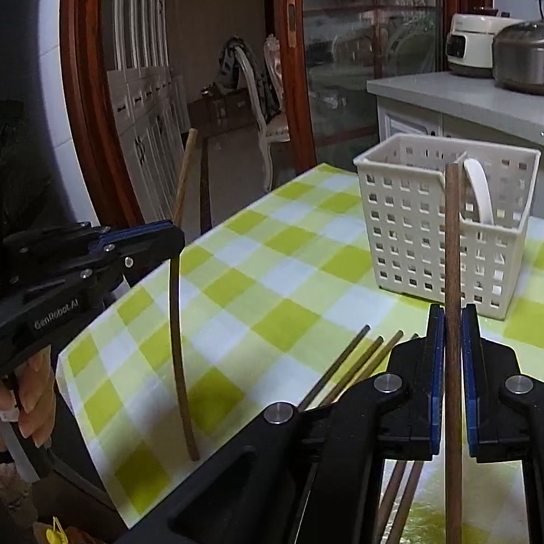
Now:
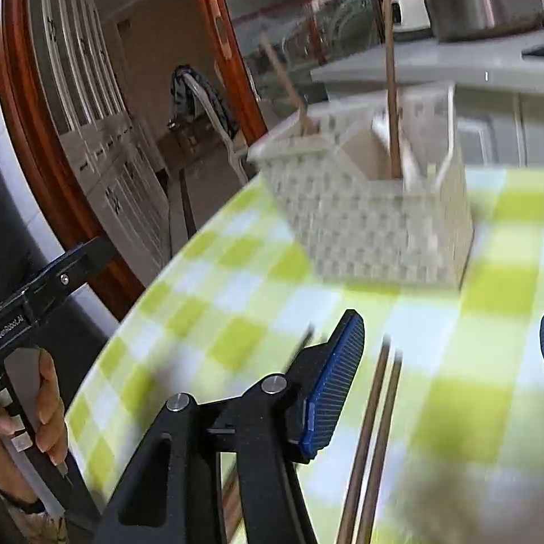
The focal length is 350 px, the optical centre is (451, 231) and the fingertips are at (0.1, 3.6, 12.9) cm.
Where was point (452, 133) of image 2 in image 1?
[532, 191]
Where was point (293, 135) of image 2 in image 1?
[387, 152]
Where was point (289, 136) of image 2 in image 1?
[387, 153]
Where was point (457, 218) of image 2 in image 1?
[517, 259]
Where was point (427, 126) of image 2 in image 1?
[508, 177]
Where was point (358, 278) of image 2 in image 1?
[417, 291]
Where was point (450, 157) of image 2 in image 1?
[527, 210]
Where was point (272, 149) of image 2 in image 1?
[373, 162]
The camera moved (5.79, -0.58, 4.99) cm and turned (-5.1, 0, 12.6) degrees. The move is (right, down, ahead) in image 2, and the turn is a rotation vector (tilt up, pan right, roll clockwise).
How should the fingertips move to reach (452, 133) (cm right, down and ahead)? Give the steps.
Same point in image 1: (532, 191)
Lens distortion: small
Without the rotation = (532, 191) rotated by (5.1, 0, -12.6) degrees = (519, 142)
Parallax in x = 519 - 452 = 67 px
Pixels from centre = 519 - 451 = 68 px
Depth = (focal length · move right - pixels from centre · move ahead) / parallax = (350 · 5.79 - 68 · 4.99) / 67 = (2026.5 - 339.32) / 67 = 1687.18 / 67 = 25.2 cm
Right of the camera ≈ 0.1 cm
Down from the camera ≈ -7.3 cm
Offset = (right, down, depth) - fingertips = (0.1, -7.3, 25.2) - (0.1, 3.6, 12.9) = (0.0, -10.9, 12.3) cm
Would closing now pinch that exact spot? no
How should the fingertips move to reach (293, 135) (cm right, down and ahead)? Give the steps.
Same point in image 1: (387, 152)
Lens distortion: too large to triangulate
Estimated depth ≈ 27.6 cm
Right of the camera ≈ -13.9 cm
Down from the camera ≈ -8.4 cm
Offset = (right, down, depth) - fingertips = (-13.9, -8.4, 27.6) - (0.1, 3.6, 12.9) = (-14.0, -12.0, 14.7) cm
Would closing now pinch that exact spot? no
